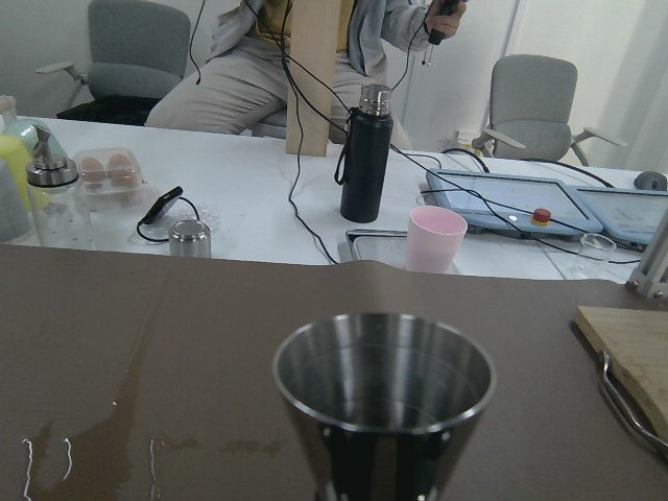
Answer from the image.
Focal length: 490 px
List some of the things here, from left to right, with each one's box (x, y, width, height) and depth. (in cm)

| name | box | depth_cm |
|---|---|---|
| glass oil dispenser bottle | [27, 125, 65, 124] | 55.3 |
| gray office chair | [35, 0, 156, 124] | 203.8 |
| clear plastic egg carton | [74, 148, 69, 64] | 79.1 |
| small metal canister | [169, 220, 42, 38] | 66.8 |
| black thermos bottle | [337, 85, 55, 137] | 79.4 |
| pink cup | [405, 206, 63, 67] | 60.6 |
| gray office chair | [472, 54, 155, 112] | 199.1 |
| clear drinking glass | [569, 234, 48, 45] | 80.0 |
| wooden cutting board | [576, 307, 92, 135] | 46.8 |

